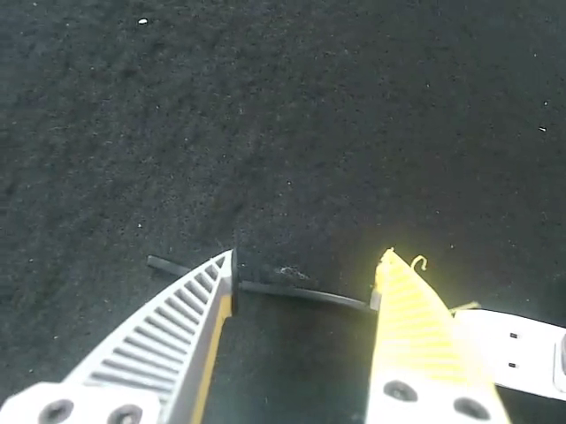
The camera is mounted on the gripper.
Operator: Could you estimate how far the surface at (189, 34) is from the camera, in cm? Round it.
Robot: Approx. 23 centimeters
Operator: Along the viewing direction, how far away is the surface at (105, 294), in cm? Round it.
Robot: Approx. 17 centimeters
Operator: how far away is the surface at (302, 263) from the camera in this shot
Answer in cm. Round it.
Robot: Approx. 19 centimeters
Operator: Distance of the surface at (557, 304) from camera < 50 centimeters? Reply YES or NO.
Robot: YES
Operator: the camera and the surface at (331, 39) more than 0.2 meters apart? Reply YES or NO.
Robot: YES
